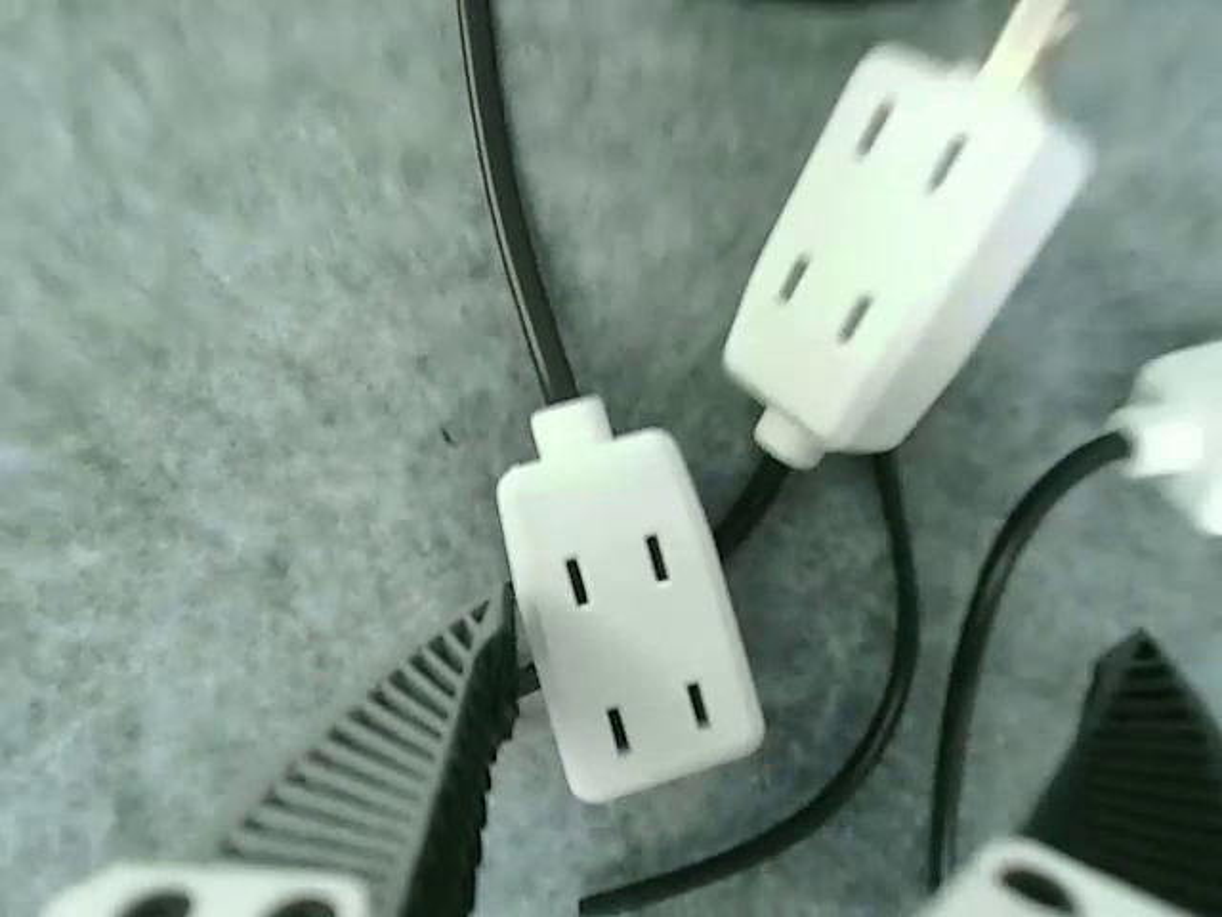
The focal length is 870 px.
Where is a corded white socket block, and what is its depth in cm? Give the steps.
Pixel: (631, 625)
Edges: (523, 619), (718, 565)
Size in pixels = sqrt((718 - 523)^2 + (619 - 565)^2) = 202 px
Actual size: about 2.7 cm
Depth = focal length * actual size / size in pixels = 870 * 2.7 / 202 = 11.6 cm
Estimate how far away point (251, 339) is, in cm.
12.9
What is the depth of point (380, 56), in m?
0.126
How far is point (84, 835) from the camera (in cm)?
13.3
